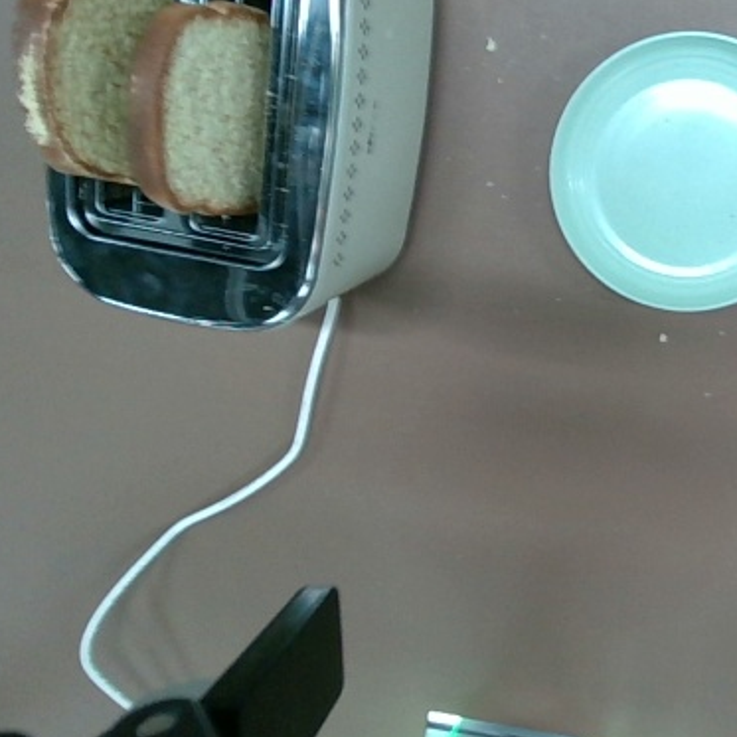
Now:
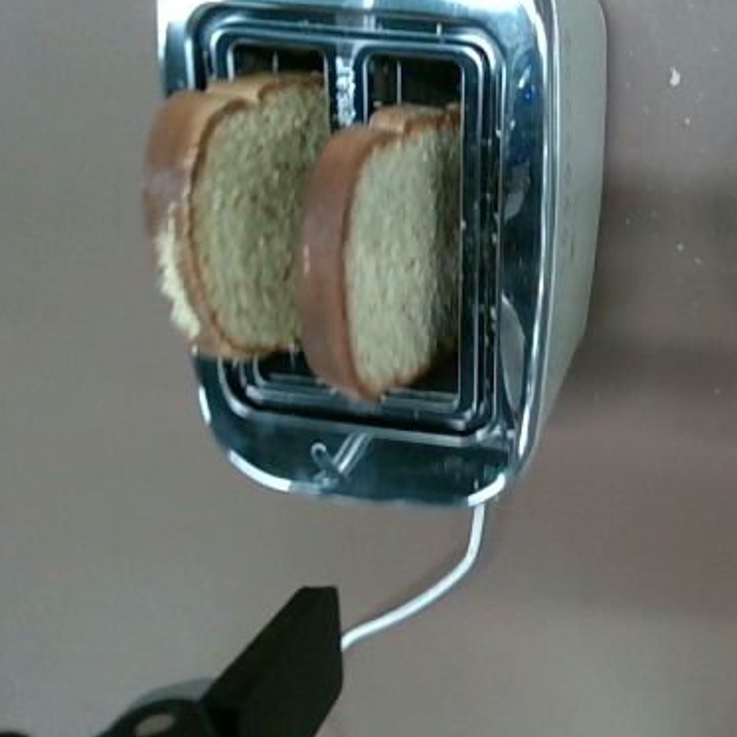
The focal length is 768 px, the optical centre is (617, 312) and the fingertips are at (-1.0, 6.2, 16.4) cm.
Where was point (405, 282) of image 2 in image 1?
[219, 130]
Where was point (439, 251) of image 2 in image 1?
[255, 121]
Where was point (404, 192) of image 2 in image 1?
[222, 60]
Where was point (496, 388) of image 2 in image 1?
[288, 229]
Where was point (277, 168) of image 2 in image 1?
[129, 36]
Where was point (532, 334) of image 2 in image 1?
[318, 188]
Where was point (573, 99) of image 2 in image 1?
[375, 24]
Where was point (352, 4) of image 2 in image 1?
out of view
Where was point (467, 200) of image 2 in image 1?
[272, 76]
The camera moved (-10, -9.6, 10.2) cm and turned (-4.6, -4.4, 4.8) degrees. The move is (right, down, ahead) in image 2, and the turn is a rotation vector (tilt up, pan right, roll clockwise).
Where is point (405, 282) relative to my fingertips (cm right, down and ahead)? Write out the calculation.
In image 1: (219, 130)
Lens distortion: small
Corrected for the turn = (219, 130) rotated by (4.6, 4.4, -4.8) degrees = (268, 103)
Shift in y = 103 − 282 = -179 px
Pixels from centre = 103 − 312 = -209 px
Depth = (focal length × move down − pixels from centre × move ahead) / shift = (768 × (-9.6) − (-209) × 10.2) / (-179) = (-7372.8 − (-2131.8)) / (-179) = -5241 / (-179) = 29.3 cm
Right of the camera = (x − centre x) × depth / focal length = (405 − 617) × 29.3 / 768 = -8.1 cm
Down from the camera = (y − centre y) × depth / focal length = (282 − 312) × 29.3 / 768 = -1.1 cm
From the fingertips = (right, down, depth) − fingertips = (-8.1, -1.1, 29.3) − (-1.0, 6.2, 16.4) = (-7.1, -7.3, 12.9) cm
Would the fingertips close on that exact spot? no
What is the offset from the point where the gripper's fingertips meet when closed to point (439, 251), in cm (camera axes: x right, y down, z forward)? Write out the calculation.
In image 1: (255, 121)
Lens distortion: small
Corrected for the turn = (255, 121) rotated by (4.6, 4.4, -4.8) degrees = (301, 90)
Shift in y = 90 − 251 = -161 px
Pixels from centre = 90 − 312 = -222 px
Depth = (focal length × move down − pixels from centre × move ahead) / shift = (768 × (-9.6) − (-222) × 10.2) / (-161) = (-7372.8 − (-2264.4)) / (-161) = -5108.4 / (-161) = 31.7 cm
Right of the camera = (x − centre x) × depth / focal length = (439 − 617) × 31.7 / 768 = -7.3 cm
Down from the camera = (y − centre y) × depth / focal length = (251 − 312) × 31.7 / 768 = -2.5 cm
From the fingertips = (right, down, depth) − fingertips = (-7.3, -2.5, 31.7) − (-1.0, 6.2, 16.4) = (-6.3, -8.7, 15.3) cm
Would the fingertips close on that exact spot? no
